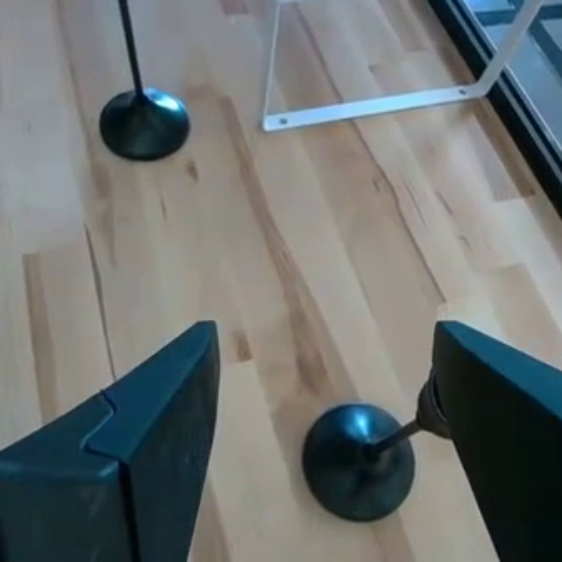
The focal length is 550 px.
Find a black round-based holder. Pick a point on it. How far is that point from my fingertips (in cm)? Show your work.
Where the fingertips would meet: pixel (339, 351), depth ≈ 10.9 cm
Black round-based holder: pixel (361, 459), depth ≈ 31.3 cm
Forward = object depth - fingertip depth = 31.3 - 10.9 = 20.4 cm
Right of the fingertips ≈ 3.2 cm
Down from the fingertips ≈ 9.7 cm
Straight-line distance = sqrt(forward^2 + right^2 + down^2) = sqrt(20.4^2 + 3.2^2 + 9.7^2) = 22.8 cm
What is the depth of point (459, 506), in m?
0.33
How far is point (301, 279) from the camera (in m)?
0.38
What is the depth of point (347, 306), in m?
0.38
